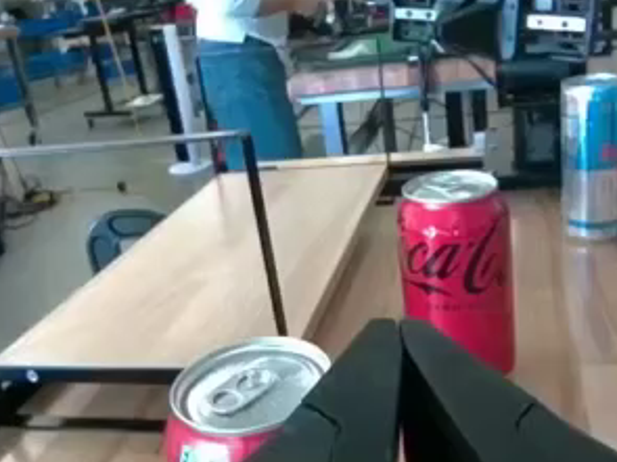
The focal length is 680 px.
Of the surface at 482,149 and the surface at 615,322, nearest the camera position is the surface at 615,322.
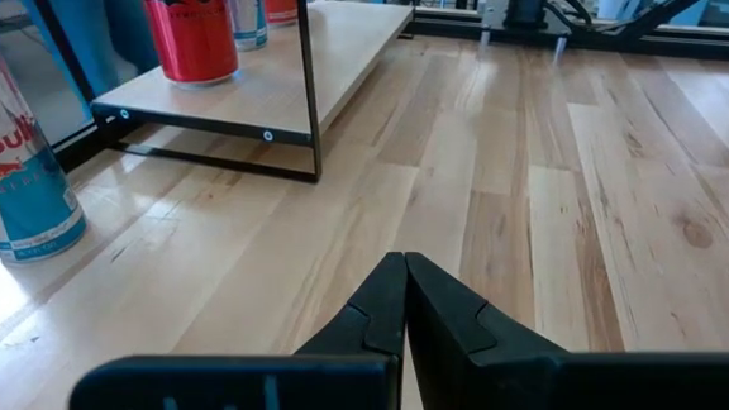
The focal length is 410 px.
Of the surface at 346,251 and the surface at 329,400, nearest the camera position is the surface at 329,400.
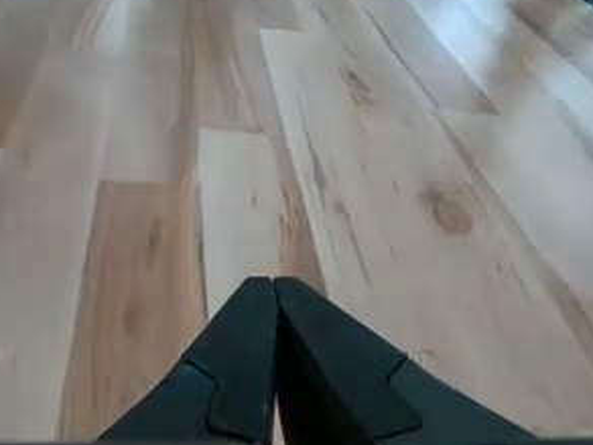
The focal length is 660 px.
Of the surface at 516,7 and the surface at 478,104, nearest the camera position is the surface at 478,104.
